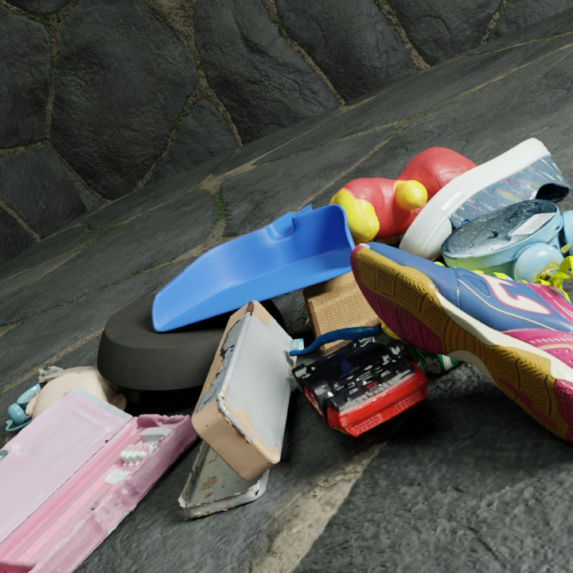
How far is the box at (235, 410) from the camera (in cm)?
65.5
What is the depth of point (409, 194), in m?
0.883
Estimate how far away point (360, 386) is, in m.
0.588
